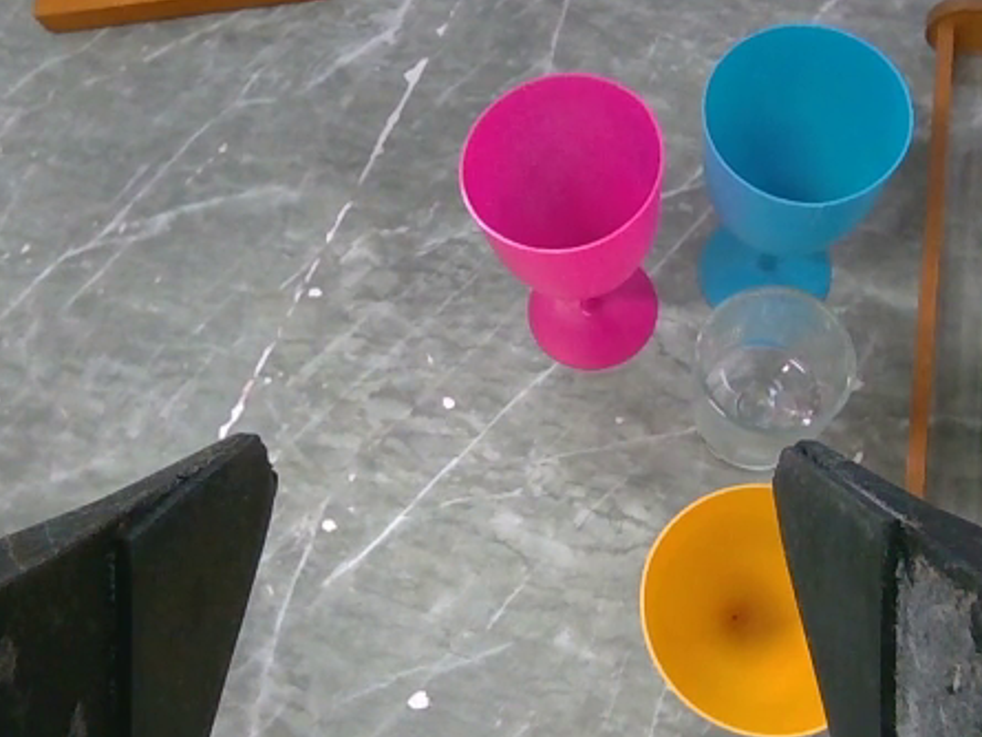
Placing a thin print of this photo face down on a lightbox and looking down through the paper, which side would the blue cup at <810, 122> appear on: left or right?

Left

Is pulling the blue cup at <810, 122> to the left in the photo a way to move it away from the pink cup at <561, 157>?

No

